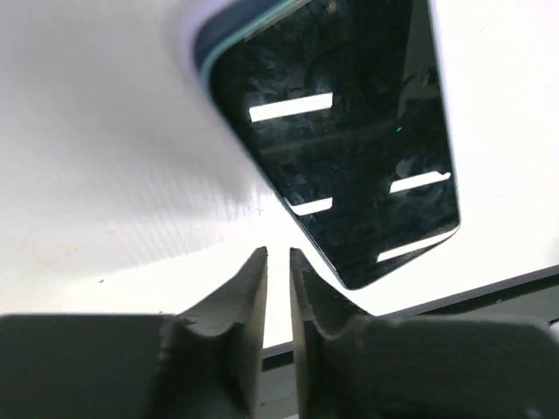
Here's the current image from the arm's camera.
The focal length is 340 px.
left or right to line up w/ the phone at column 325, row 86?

Right.

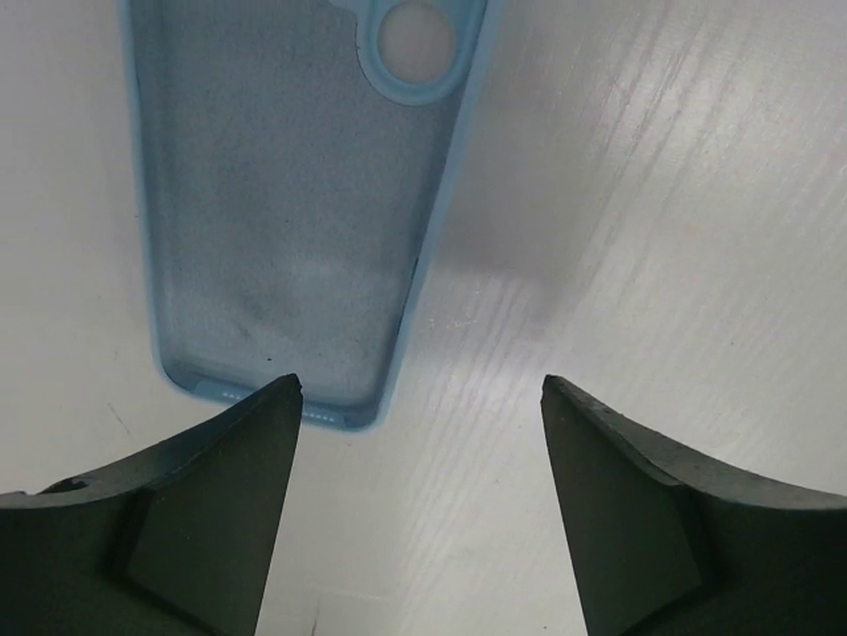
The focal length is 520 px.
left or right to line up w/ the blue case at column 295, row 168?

Left.

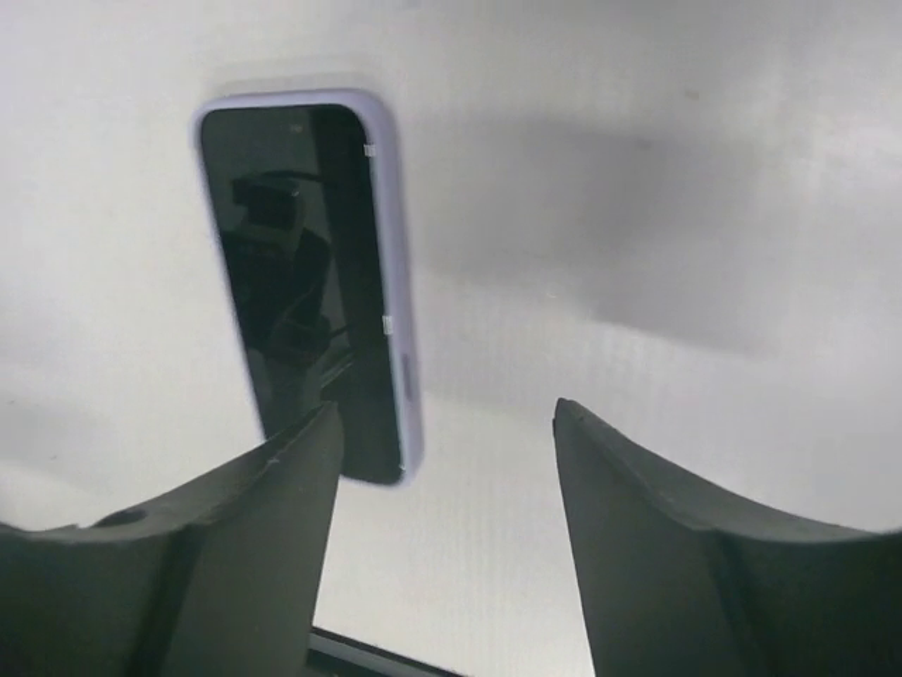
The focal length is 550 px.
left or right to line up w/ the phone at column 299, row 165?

Left.

